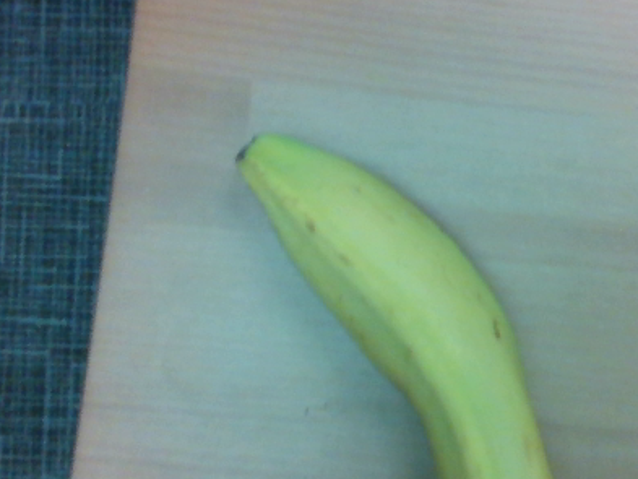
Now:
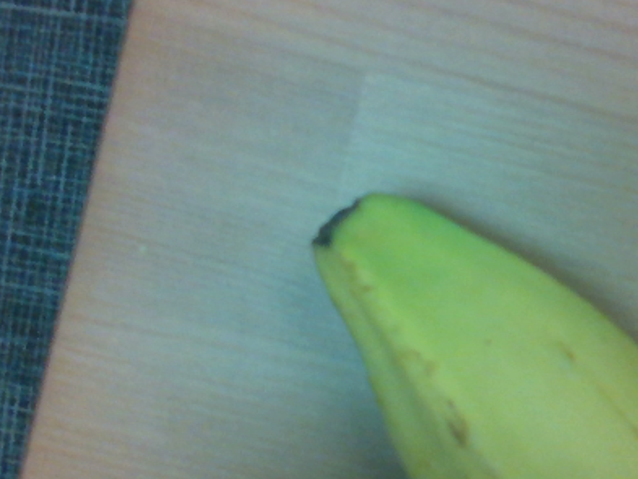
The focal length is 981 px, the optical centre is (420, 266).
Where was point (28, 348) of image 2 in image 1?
[5, 403]
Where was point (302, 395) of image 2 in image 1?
[241, 253]
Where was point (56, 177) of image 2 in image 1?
[16, 255]
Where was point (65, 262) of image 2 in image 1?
[31, 326]
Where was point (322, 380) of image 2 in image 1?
[250, 244]
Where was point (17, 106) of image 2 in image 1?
out of view
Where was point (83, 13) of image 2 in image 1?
[28, 119]
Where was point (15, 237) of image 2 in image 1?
out of view
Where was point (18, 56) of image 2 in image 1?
out of view
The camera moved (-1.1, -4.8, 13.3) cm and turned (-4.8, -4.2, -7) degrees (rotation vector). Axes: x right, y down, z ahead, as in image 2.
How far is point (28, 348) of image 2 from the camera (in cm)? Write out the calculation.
Match in image 1: (5, 403)
Lens distortion: small
Corrected for the turn = (5, 403) rotated by (4.8, 4.2, 7) degrees = (81, 272)
Disparity in y = 272 - 348 = -76 px
Pixels from centre = 272 - 266 = 6 px
Depth = (focal length * move down - pixels from centre * move ahead) / disparity = (981 * (-4.8) - 6 * 13.3) / (-76) = (-4708.8 - 79.8) / (-76) = -4788.6 / (-76) = 63.0 cm
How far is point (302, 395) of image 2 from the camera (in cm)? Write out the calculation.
Match in image 1: (241, 253)
Lens distortion: small
Corrected for the turn = (241, 253) rotated by (4.8, 4.2, 7) degrees = (321, 154)
Disparity in y = 154 - 395 = -241 px
Pixels from centre = 154 - 266 = -112 px
Depth = (focal length * move down - pixels from centre * move ahead) / disparity = (981 * (-4.8) - (-112) * 13.3) / (-241) = (-4708.8 - (-1489.6)) / (-241) = -3219.2 / (-241) = 13.4 cm
